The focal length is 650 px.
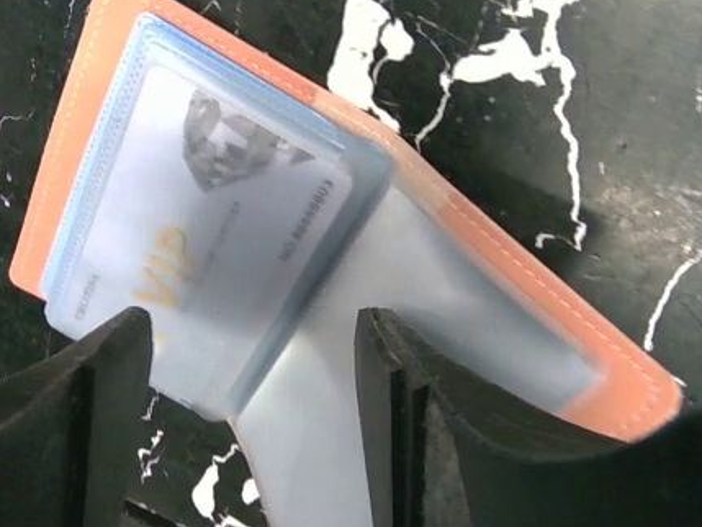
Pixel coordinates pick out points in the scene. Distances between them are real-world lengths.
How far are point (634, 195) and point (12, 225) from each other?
6.81 inches

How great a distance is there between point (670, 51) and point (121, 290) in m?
0.14

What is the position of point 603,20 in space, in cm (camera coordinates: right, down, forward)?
(5.1, -5.0, 13.5)

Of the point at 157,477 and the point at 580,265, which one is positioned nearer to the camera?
the point at 580,265

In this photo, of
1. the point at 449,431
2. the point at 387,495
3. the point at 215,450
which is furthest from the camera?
the point at 215,450

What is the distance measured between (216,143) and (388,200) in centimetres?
4.2

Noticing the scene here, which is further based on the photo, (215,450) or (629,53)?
(215,450)

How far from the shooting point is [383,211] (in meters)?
0.15

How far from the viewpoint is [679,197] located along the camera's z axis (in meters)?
0.15

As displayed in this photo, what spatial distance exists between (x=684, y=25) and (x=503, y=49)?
0.113 ft

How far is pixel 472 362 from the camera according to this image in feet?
0.47

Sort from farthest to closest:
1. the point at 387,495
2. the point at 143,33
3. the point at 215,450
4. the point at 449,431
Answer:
the point at 215,450, the point at 143,33, the point at 387,495, the point at 449,431

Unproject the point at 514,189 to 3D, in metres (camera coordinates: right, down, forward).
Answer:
(0.038, -0.017, 0.154)

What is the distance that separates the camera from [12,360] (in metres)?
0.22

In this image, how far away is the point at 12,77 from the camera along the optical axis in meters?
0.17

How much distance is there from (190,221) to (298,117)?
0.127ft

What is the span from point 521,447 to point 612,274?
10.0 centimetres

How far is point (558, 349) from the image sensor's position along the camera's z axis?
0.14 meters

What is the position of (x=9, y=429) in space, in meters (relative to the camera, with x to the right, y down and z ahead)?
(-0.040, 0.020, 0.072)

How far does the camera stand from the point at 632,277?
157 millimetres

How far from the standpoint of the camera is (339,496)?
16.4 cm

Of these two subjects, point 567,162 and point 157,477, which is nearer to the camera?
point 567,162

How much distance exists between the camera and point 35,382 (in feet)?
0.30
